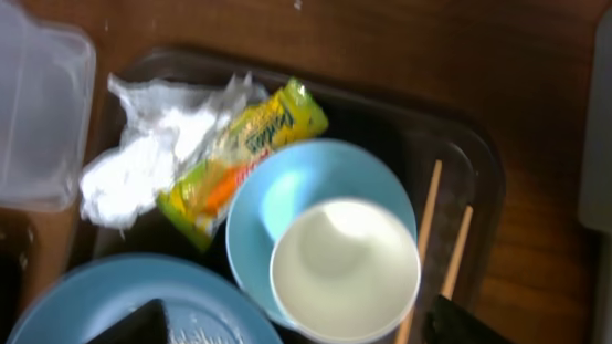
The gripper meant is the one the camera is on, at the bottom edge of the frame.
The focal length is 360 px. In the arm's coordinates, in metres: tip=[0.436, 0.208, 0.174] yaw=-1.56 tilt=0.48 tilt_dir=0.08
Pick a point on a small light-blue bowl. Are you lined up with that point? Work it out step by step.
Small light-blue bowl: at (322, 170)
Going straight down, the gripper lands at: (298, 269)
Error right in the picture ≈ 0.015 m
Error up in the picture ≈ 0.060 m
Picture right, in the arm's axes = (cos(yaw), sin(yaw)) = (cos(-1.56), sin(-1.56)) = (0.011, -1.000)
Picture up, in the arm's axes = (-sin(yaw), cos(yaw)) = (1.000, 0.011)
Move = error right × picture right + error up × picture up = 0.015 × (0.011, -1.000) + 0.060 × (1.000, 0.011) = (0.060, -0.014) m
New position = tip + move = (0.436, 0.208) + (0.060, -0.014) = (0.496, 0.194) m
Length of the move = √(0.060² + (-0.014)²) = 0.062 m
Lined up (within 0.02 m)? 0.062 ≥ 0.02, so no
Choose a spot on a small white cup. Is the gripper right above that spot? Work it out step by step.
Small white cup: at (322, 289)
Going straight down, the gripper lands at: (298, 269)
Error right in the picture ≈ 0.014 m
Error up in the picture ≈ -0.012 m
Picture right, in the arm's axes = (cos(yaw), sin(yaw)) = (cos(-1.56), sin(-1.56)) = (0.011, -1.000)
Picture up, in the arm's axes = (-sin(yaw), cos(yaw)) = (1.000, 0.011)
Move = error right × picture right + error up × picture up = 0.014 × (0.011, -1.000) + (-0.012) × (1.000, 0.011) = (-0.012, -0.014) m
New position = tip + move = (0.436, 0.208) + (-0.012, -0.014) = (0.424, 0.194) m
Length of the move = √((-0.012)² + (-0.014)²) = 0.018 m
Lined up (within 0.02 m)? 0.018 < 0.02, so yes
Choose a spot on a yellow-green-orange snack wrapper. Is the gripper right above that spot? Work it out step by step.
Yellow-green-orange snack wrapper: at (285, 121)
Going straight down, the gripper lands at: (298, 269)
Error right in the picture ≈ -0.011 m
Error up in the picture ≈ 0.099 m
Picture right, in the arm's axes = (cos(yaw), sin(yaw)) = (cos(-1.56), sin(-1.56)) = (0.011, -1.000)
Picture up, in the arm's axes = (-sin(yaw), cos(yaw)) = (1.000, 0.011)
Move = error right × picture right + error up × picture up = -0.011 × (0.011, -1.000) + 0.099 × (1.000, 0.011) = (0.099, 0.012) m
New position = tip + move = (0.436, 0.208) + (0.099, 0.012) = (0.535, 0.220) m
Length of the move = √(0.099² + 0.012²) = 0.100 m
Lined up (within 0.02 m)? 0.100 ≥ 0.02, so no
